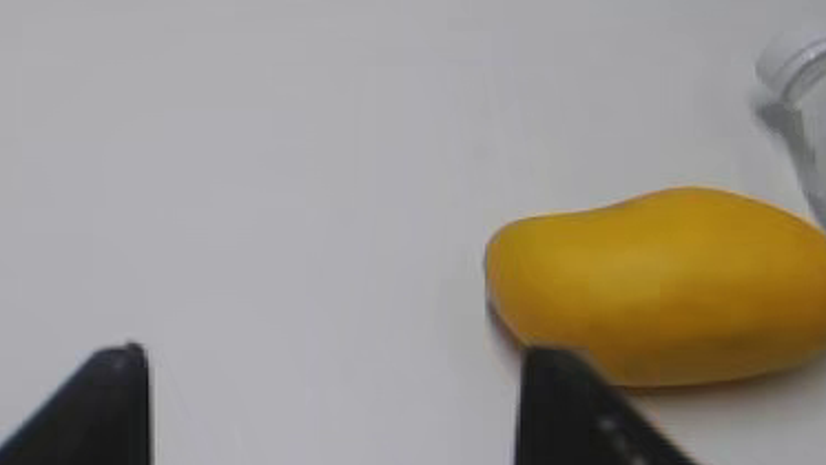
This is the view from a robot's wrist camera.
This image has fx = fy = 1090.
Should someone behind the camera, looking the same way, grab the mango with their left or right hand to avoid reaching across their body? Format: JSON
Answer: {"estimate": "right"}
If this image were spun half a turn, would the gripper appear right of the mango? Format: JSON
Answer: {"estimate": "yes"}
